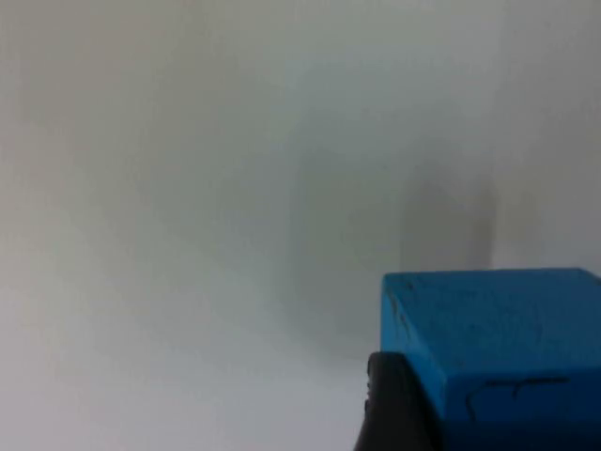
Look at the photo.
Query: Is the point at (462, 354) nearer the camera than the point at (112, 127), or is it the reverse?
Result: The point at (462, 354)
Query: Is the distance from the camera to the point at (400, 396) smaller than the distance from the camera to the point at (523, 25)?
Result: Yes
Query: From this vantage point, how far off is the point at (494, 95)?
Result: 15.9 centimetres
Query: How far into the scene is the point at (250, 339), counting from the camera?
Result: 16.7 centimetres
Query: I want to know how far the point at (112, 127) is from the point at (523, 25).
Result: 11.2 centimetres
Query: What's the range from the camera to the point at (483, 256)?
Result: 17.0 centimetres
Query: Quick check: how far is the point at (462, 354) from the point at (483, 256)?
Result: 8.0 centimetres
